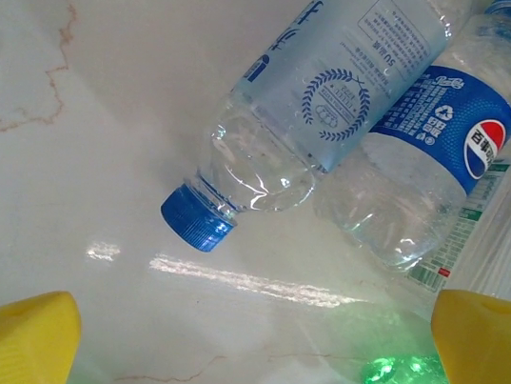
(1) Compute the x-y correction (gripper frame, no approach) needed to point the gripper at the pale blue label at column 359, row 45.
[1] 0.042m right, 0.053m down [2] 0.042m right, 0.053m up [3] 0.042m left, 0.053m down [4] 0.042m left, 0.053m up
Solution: [2] 0.042m right, 0.053m up
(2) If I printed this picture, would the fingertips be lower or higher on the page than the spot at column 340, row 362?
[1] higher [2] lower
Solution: [1] higher
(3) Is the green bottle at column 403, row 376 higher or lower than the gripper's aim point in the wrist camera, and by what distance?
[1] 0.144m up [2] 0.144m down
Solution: [2] 0.144m down
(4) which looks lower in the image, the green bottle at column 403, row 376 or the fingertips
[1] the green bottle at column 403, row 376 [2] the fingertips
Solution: [1] the green bottle at column 403, row 376
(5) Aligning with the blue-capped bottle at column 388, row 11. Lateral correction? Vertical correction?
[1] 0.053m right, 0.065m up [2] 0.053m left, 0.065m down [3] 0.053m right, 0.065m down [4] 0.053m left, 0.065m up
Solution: [1] 0.053m right, 0.065m up
